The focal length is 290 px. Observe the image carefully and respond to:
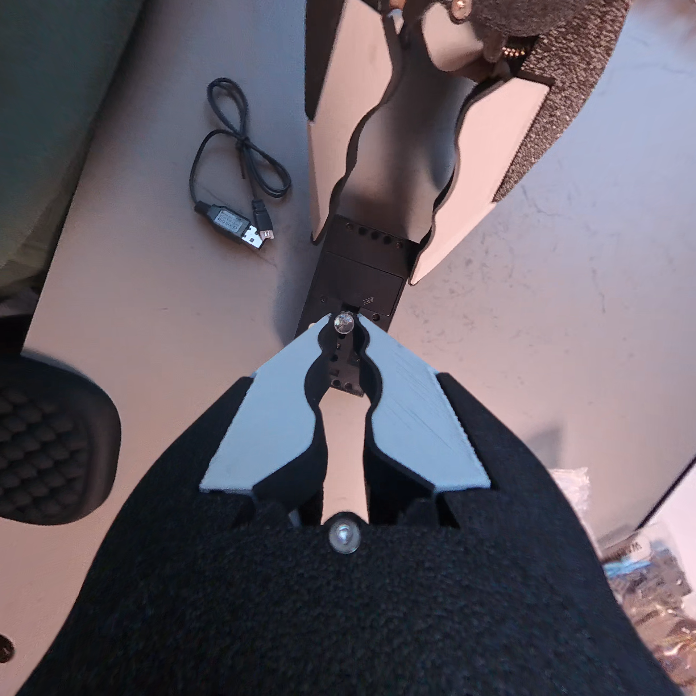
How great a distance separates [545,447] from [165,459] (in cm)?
25.5

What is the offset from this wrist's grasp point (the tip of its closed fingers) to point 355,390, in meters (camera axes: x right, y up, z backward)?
(0.005, -0.043, -0.044)

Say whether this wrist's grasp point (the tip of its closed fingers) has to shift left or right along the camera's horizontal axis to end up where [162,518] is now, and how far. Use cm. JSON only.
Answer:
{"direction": "left", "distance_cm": 3.7}

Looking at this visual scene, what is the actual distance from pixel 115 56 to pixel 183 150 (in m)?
0.050

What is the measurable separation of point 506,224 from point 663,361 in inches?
6.01

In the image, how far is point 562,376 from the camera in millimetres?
215

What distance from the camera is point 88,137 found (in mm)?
191

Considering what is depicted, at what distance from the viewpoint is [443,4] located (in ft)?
0.309

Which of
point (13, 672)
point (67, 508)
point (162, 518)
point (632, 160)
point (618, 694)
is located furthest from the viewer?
point (13, 672)

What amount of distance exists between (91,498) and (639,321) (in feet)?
1.395

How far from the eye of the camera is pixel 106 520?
0.801 feet

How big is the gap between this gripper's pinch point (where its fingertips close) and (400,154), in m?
0.122

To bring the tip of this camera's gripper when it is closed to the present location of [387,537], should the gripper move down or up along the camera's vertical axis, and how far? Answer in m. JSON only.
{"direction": "down", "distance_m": 0.048}

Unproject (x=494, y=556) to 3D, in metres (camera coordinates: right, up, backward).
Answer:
(0.025, -0.035, -0.049)

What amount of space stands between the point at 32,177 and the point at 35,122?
0.092 feet

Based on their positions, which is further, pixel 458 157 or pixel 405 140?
pixel 405 140

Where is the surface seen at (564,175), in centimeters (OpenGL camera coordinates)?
(14.1, 11.2, -19.0)

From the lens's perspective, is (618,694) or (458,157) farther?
(458,157)

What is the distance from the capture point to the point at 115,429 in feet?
0.731

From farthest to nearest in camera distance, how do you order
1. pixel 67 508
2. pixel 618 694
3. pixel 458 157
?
pixel 67 508 > pixel 458 157 > pixel 618 694

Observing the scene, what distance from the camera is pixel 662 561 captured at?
8.96 inches

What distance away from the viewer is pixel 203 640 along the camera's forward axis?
0.040 metres

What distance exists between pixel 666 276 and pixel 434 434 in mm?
243

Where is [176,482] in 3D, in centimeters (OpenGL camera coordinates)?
(-3.8, -2.9, -6.4)

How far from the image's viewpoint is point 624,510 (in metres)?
0.233

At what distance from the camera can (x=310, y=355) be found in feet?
0.345

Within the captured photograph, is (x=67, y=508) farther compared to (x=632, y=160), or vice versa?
(x=67, y=508)
